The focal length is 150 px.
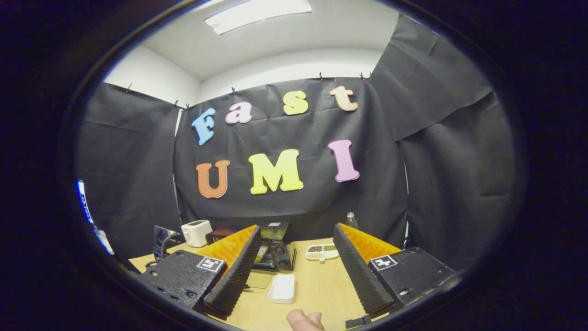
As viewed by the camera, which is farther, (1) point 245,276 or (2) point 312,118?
(2) point 312,118

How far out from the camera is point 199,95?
4.832ft

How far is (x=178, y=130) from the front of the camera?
3.022 feet

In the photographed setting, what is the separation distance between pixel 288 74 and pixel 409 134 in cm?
138.0

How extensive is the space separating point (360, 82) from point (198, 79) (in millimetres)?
2243

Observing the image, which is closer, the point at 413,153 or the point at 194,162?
the point at 413,153

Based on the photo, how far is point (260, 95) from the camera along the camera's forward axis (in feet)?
3.33

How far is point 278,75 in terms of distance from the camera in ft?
4.35

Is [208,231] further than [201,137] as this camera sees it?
No

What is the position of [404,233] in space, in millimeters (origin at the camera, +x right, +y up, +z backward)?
(811, -547, -755)

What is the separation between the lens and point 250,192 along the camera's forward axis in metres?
0.91

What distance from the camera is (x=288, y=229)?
0.60 metres

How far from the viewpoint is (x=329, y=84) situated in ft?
3.26

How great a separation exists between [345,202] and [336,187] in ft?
0.41

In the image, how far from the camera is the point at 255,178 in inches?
36.41

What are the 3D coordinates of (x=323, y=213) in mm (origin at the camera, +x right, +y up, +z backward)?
(170, -308, -851)

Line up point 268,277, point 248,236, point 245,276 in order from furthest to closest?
1. point 268,277
2. point 248,236
3. point 245,276

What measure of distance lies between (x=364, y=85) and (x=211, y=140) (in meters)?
1.32

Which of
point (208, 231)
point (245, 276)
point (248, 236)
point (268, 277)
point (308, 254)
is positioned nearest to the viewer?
point (245, 276)

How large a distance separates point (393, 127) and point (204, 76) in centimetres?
250.6

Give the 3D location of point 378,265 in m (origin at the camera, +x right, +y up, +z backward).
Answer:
(0.052, -0.069, -0.062)

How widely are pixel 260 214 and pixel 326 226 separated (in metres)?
0.42

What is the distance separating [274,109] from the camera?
3.257ft
